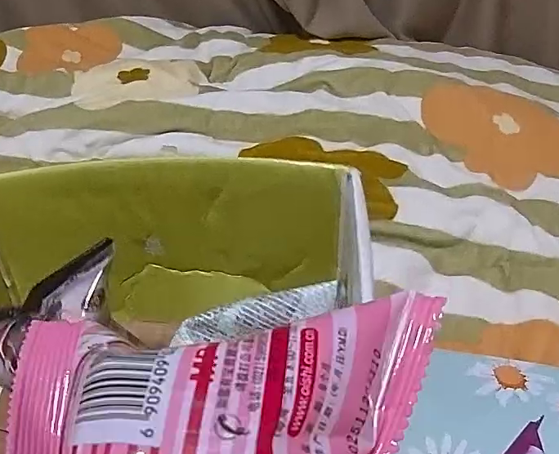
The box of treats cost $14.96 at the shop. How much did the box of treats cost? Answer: $14.96
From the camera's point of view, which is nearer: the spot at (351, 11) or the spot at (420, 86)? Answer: the spot at (420, 86)
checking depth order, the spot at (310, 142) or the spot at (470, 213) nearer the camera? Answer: the spot at (470, 213)
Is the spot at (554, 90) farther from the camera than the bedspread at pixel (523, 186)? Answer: yes
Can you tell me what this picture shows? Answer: A pink packet and other wrapped items sit in or by an open green-lined box, with a striped floral fabric behind them.
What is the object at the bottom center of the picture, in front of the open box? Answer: It is a pink snack-style packet with a barcode and printed text on it.
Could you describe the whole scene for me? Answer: An open box with a green inside holds some shiny wrapped items, and a pink packet with a barcode lies at the front. Behind it spreads a green and white striped fabric with large orange, cream and mustard flowers. At the lower right is a light blue surface printed with daisies.
